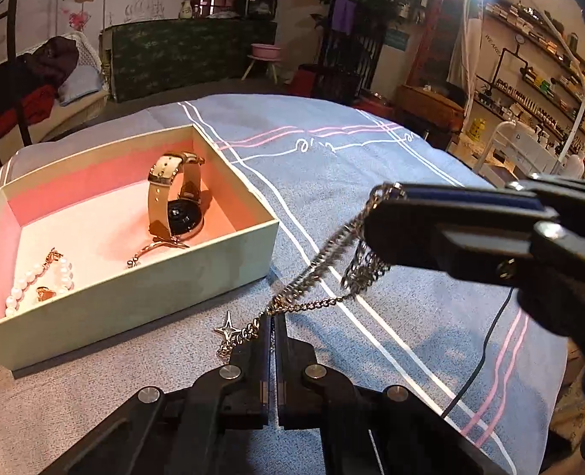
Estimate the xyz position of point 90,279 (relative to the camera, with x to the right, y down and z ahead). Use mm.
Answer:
(-136, 27, 138)

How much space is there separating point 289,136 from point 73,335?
30.5cm

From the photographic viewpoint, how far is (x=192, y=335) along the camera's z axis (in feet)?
0.428

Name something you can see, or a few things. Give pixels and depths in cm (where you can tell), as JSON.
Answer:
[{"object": "star charm", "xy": [227, 329], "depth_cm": 13.8}, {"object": "pearl bracelet", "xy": [39, 282]}, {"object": "pale green box", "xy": [154, 291], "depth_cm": 11.5}, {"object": "thin gold chain", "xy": [155, 244]}, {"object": "watch", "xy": [180, 205], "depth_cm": 19.0}, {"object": "chain necklace", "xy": [316, 265]}]

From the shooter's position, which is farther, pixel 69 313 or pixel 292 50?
pixel 292 50

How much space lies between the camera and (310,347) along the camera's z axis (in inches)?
3.66

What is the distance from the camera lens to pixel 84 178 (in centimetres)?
17.3

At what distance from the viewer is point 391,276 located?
0.612 feet

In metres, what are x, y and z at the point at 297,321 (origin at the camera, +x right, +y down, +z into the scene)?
(0.003, 0.050, 0.151)

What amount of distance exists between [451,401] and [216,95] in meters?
0.508

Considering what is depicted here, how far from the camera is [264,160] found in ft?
0.890

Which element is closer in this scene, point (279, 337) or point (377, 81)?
point (279, 337)

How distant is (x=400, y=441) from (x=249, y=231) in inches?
4.37

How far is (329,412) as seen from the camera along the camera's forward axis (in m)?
0.058

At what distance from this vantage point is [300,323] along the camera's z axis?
150mm

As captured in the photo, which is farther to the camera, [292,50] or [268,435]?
[292,50]

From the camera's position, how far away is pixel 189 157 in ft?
0.545

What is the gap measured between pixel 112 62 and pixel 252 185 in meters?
2.278
